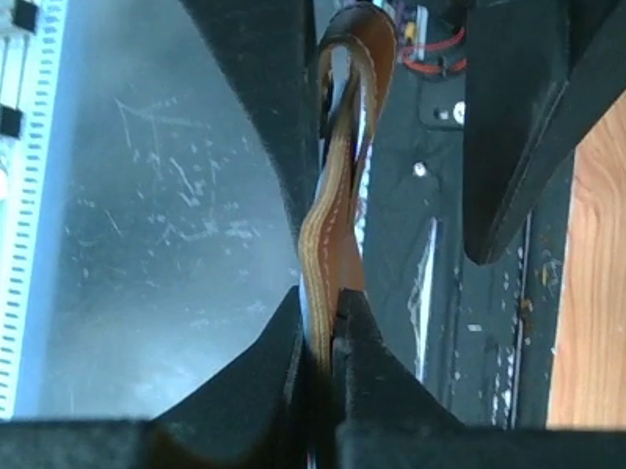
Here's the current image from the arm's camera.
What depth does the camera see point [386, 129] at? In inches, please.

19.5 in.

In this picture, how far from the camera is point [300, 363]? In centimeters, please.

10.1 cm.

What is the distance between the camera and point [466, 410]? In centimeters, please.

45.4 cm.

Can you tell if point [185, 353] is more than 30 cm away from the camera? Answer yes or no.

Yes.

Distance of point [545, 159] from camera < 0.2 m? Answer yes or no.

Yes.

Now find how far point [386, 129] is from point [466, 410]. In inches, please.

8.1 in.

